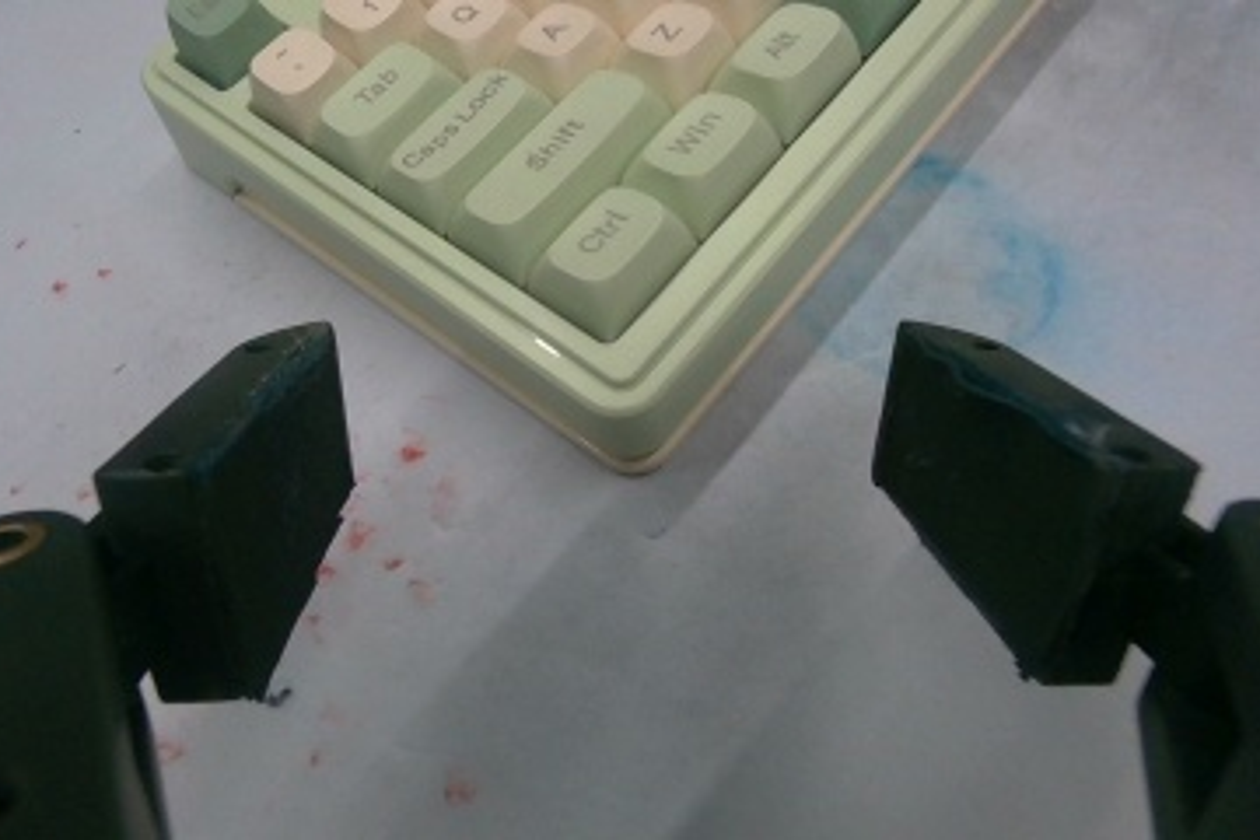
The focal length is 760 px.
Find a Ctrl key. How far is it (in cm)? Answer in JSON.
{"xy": [614, 260], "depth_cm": 11.4}
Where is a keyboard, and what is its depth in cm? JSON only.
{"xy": [586, 173], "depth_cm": 12.4}
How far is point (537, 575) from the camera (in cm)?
12.6
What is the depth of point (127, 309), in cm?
17.4
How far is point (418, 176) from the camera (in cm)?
12.8
